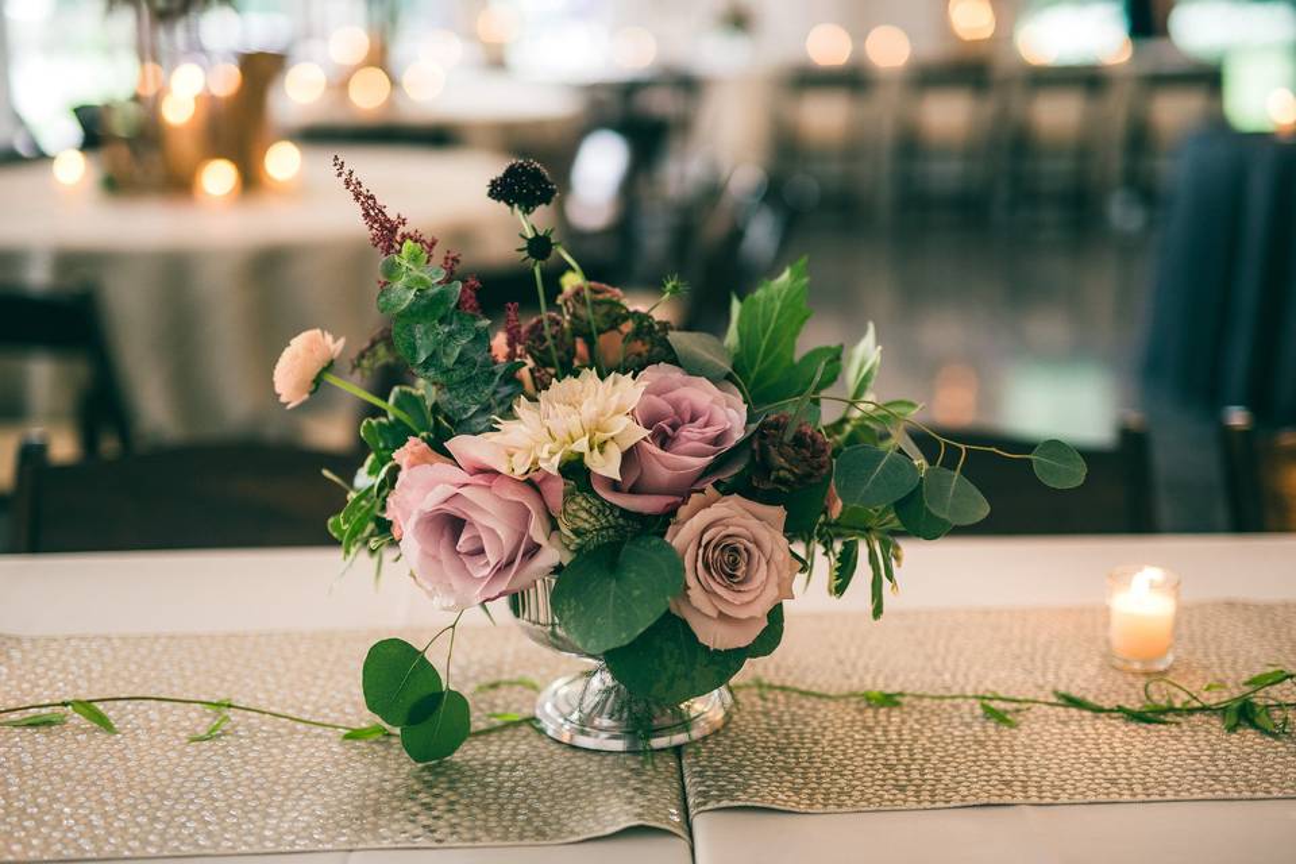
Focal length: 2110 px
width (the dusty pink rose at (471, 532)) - 0.10 m
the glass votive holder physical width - 0.04 m
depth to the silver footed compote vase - 1.26 m
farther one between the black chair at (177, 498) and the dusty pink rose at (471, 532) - the black chair
